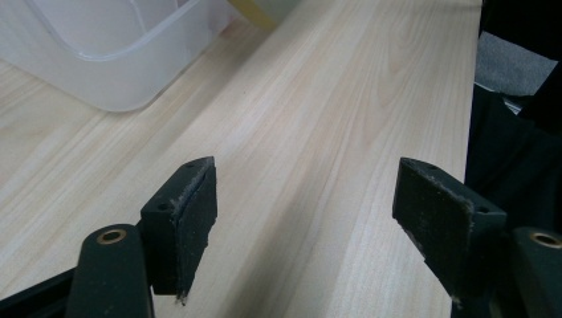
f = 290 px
Input: Say which is nearer to the lens: the spot at pixel (463, 288) or the spot at pixel (243, 293). Reply in plain English.
Output: The spot at pixel (463, 288) is nearer.
Input: Next, the distance between the spot at pixel (243, 293) and the spot at pixel (126, 163). Report lengths in centimeters. Reply in plain English.
Output: Looks like 9.4cm.
Input: Is the spot at pixel (308, 139) more in the foreground than the spot at pixel (542, 47)? Reply YES or NO.
Output: YES
Input: What's farther from the viewpoint: the spot at pixel (100, 115) or the spot at pixel (92, 203)? Reply in plain English.
Output: The spot at pixel (100, 115) is further away.
Input: please estimate depth for the spot at pixel (126, 163)
Report lengths in centimeters. Reply in plain English.
Output: I'd estimate 15.9cm.
